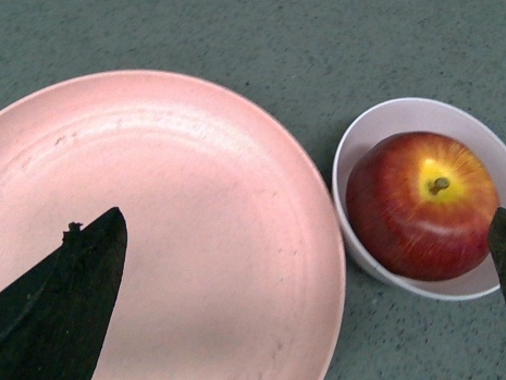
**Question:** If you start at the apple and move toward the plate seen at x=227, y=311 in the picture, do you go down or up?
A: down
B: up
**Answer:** A

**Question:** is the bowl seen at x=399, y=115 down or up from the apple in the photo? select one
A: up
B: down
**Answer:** A

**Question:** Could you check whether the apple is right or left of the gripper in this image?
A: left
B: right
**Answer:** B

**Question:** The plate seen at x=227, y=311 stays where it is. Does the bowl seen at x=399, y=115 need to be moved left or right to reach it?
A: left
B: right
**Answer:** A

